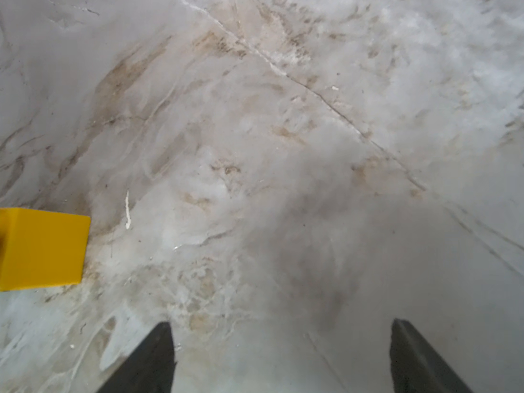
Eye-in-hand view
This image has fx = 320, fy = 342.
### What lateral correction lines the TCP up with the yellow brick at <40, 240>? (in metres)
0.110 left

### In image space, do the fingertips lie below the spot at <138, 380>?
no

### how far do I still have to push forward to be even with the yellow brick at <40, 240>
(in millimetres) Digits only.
50

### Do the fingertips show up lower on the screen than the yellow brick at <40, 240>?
yes

